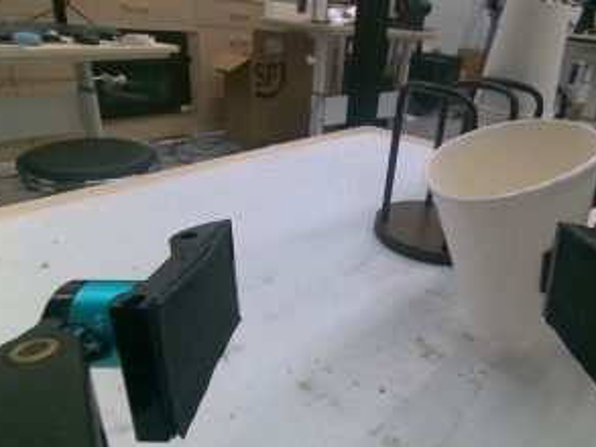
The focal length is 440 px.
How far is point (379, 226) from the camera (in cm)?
38.0
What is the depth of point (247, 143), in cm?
276.4
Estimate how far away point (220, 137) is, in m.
2.91
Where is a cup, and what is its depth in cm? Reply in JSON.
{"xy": [515, 230], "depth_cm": 18.6}
